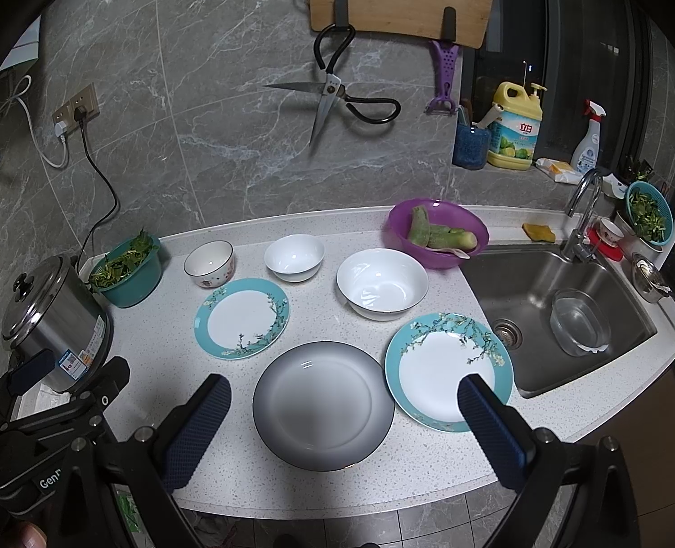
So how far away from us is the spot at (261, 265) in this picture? About 0.592 metres
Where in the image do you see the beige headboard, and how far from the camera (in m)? Not in this picture
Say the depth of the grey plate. About 0.359 metres
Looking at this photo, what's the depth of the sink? About 0.724 metres
